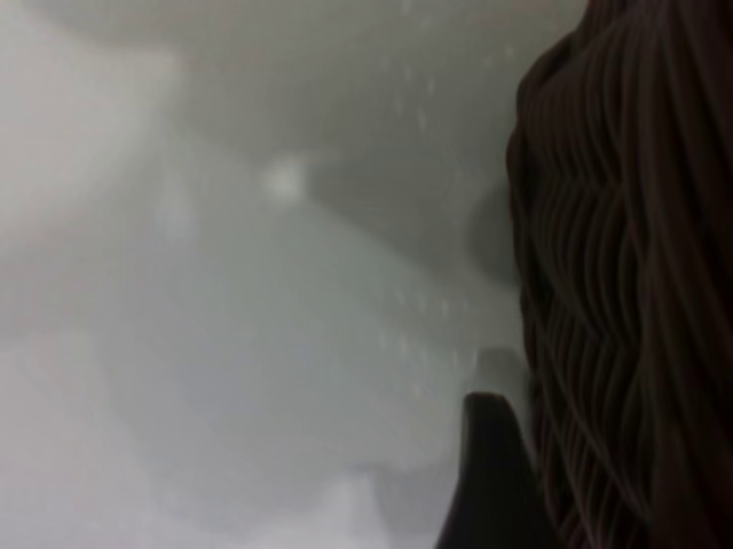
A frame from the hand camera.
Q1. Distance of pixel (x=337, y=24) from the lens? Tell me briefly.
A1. Estimated at 143 mm.

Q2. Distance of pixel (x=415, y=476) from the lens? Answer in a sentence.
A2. The depth is 172 mm.

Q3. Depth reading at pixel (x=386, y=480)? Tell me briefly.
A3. Roughly 171 mm.

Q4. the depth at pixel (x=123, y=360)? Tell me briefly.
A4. Depth: 150 mm.

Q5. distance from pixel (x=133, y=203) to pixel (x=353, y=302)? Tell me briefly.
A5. Around 51 mm, point to point.

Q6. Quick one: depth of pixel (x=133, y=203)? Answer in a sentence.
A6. The camera is 142 mm from pixel (x=133, y=203).

